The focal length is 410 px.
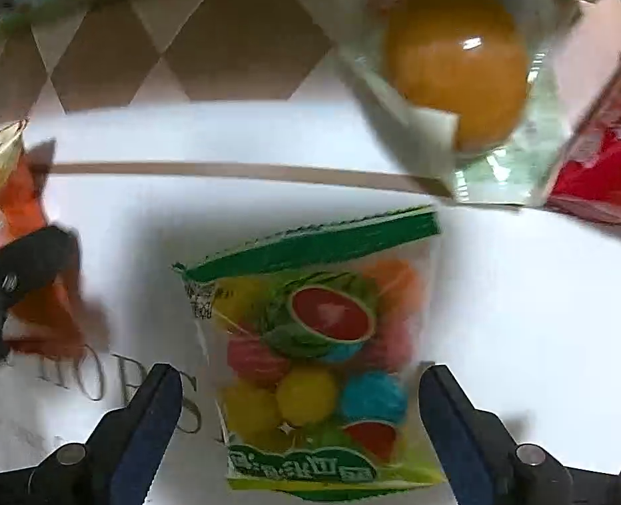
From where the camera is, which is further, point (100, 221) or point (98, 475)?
point (100, 221)

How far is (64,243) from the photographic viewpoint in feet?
0.51

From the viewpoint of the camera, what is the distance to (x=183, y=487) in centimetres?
17.7

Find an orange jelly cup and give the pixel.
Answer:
[456, 71]

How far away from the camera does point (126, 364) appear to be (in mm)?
172

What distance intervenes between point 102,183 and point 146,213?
0.088 ft

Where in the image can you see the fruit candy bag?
(322, 345)

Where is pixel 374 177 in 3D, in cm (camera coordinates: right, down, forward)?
(2.1, -2.4, 13.4)

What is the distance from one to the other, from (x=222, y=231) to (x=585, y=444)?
164 mm

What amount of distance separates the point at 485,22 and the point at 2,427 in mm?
347

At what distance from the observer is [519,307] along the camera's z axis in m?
0.12

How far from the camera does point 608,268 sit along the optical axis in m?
0.11

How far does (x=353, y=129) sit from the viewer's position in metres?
0.13

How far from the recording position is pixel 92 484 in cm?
6.0

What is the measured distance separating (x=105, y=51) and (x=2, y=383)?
0.697 ft

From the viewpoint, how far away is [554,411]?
0.13 m

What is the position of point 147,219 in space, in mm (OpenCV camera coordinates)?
(-65, -13, 156)

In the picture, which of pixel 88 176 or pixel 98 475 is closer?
pixel 98 475
